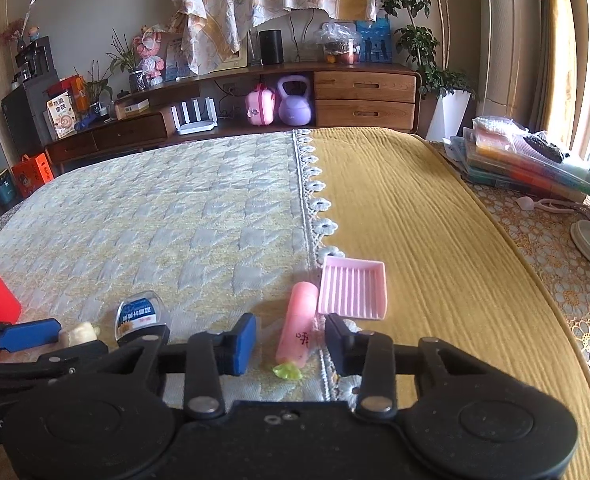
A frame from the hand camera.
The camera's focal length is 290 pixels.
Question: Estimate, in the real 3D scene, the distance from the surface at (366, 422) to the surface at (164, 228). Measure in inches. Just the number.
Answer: 10.2

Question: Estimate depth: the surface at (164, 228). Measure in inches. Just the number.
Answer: 10.3

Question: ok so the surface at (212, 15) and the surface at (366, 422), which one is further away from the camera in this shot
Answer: surface at (212, 15)

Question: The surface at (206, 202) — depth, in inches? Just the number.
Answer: 11.5

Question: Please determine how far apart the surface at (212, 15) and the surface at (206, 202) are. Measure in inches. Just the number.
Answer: 61.3

